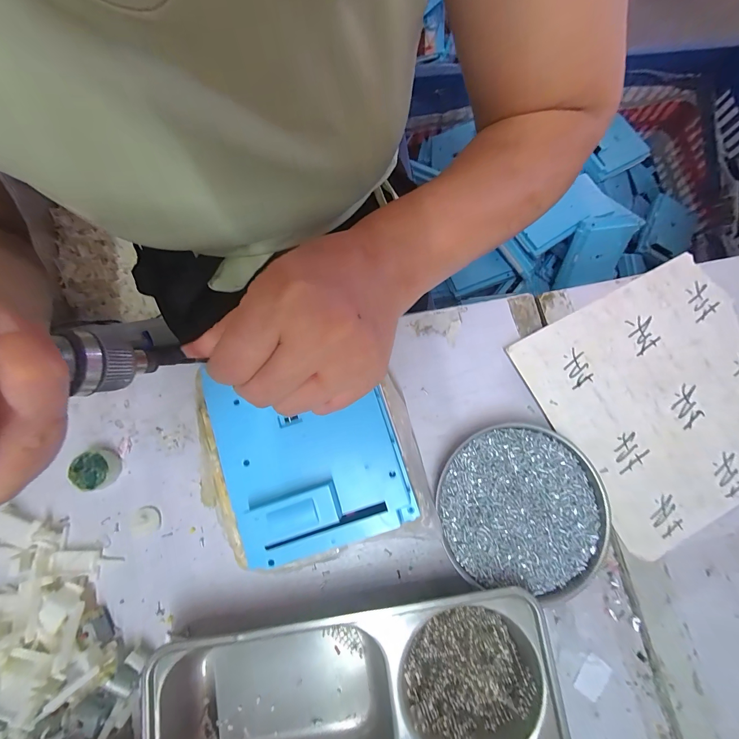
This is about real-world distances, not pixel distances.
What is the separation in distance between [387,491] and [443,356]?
0.143 metres

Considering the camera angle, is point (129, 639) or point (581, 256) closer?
point (129, 639)

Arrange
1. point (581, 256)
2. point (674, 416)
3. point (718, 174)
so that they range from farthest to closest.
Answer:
point (718, 174) > point (581, 256) > point (674, 416)

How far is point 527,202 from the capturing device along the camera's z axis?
22.5cm

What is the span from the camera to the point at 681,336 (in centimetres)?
31.2

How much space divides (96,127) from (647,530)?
0.469 metres

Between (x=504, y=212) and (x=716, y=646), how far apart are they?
37.4cm

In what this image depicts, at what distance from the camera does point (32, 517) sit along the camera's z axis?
274 millimetres

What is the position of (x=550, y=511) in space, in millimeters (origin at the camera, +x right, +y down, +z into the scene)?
(150, 118, 273)

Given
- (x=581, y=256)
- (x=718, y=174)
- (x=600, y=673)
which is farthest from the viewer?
(x=718, y=174)

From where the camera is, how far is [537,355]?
305 mm

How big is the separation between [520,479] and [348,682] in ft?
0.690

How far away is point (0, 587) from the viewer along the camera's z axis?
0.882 feet

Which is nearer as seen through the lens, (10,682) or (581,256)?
(10,682)

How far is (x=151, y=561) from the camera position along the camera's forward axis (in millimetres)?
276

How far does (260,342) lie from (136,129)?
0.141 m

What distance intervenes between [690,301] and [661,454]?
156 millimetres

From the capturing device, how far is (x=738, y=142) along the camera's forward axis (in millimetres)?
745

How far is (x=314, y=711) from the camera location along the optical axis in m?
0.259

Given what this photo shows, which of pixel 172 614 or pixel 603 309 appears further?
pixel 603 309

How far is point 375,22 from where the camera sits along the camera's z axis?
170 millimetres

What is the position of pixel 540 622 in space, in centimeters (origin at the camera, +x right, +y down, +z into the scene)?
(12.3, 18.1, 23.5)

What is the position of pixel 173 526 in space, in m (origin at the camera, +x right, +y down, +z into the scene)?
(-0.167, 0.134, 0.281)
